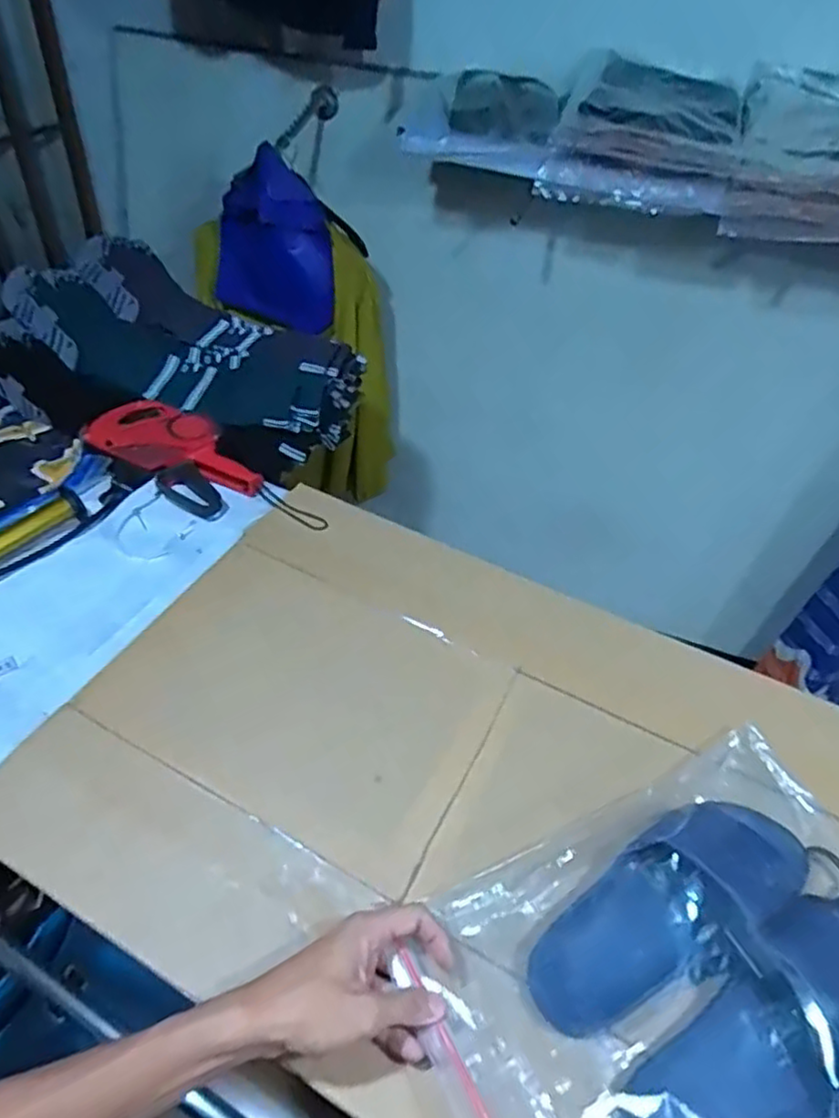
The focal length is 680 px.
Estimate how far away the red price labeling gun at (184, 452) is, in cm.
88.0
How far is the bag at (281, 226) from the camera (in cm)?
144.8
